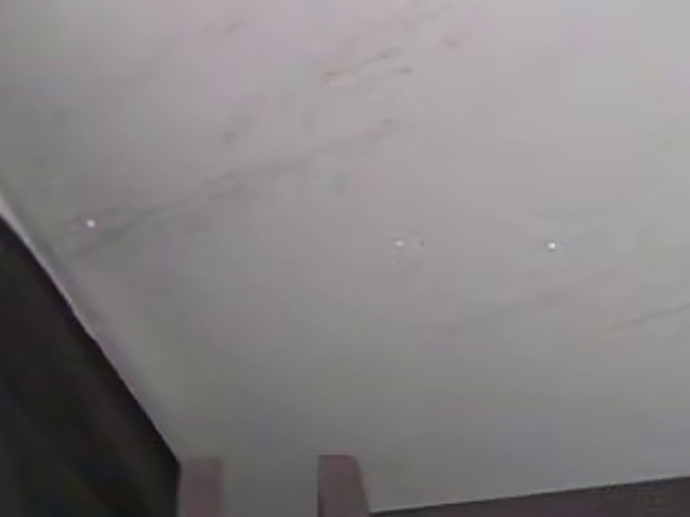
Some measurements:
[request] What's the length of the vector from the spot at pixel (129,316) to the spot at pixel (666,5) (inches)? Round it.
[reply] ~24 in
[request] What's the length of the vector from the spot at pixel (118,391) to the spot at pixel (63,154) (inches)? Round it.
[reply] ~11 in
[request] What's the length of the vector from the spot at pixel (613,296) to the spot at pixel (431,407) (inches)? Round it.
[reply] ~8 in
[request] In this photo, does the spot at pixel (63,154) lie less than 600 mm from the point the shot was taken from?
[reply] No.
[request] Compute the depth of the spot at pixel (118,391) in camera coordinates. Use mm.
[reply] I'd estimate 979 mm.
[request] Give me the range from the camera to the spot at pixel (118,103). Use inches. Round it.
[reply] Looks like 32 in.
